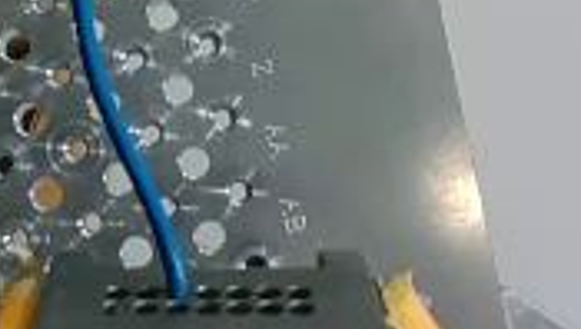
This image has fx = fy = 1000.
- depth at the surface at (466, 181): 11 inches
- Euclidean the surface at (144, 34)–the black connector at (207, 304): 6 inches
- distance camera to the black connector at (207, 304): 5 inches
